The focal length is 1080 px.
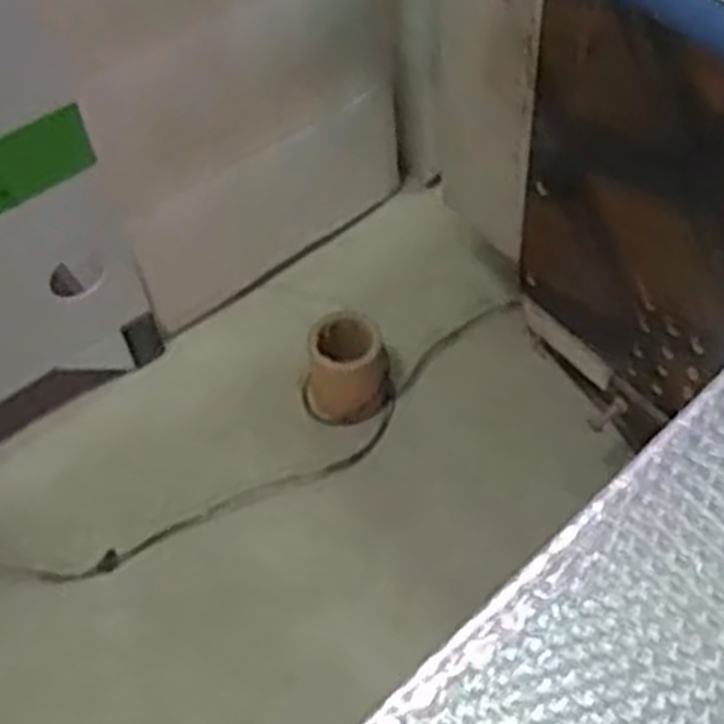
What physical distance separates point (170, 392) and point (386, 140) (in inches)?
19.41

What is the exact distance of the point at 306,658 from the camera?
1342 mm

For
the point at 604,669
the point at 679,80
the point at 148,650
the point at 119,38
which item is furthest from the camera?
the point at 148,650

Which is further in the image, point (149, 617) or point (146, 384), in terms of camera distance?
point (146, 384)

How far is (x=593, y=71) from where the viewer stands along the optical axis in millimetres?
1015

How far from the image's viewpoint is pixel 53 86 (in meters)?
1.201

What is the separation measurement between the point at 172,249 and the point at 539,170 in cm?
55.0

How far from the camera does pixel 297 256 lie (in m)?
1.649

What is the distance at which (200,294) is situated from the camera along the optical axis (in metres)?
1.589

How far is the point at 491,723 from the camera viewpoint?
52.4 centimetres

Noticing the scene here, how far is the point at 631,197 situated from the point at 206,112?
581mm

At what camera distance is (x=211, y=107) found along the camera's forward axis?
54.73 inches

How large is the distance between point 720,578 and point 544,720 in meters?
0.111

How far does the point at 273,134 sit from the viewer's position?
58.43 inches

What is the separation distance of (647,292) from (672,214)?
0.132m

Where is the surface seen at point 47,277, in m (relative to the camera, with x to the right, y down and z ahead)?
(-0.393, -0.108, 1.392)

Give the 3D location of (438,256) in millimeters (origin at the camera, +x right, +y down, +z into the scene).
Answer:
(122, -167, 1690)

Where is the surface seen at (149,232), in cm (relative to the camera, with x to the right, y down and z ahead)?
(-28.0, -17.4, 145.6)

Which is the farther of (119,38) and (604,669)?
(119,38)

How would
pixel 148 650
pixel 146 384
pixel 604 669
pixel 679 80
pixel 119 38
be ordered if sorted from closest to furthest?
pixel 604 669, pixel 679 80, pixel 119 38, pixel 148 650, pixel 146 384

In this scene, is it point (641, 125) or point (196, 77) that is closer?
point (641, 125)

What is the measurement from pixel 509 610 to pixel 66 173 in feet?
3.068

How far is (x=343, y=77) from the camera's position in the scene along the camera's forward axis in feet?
4.918
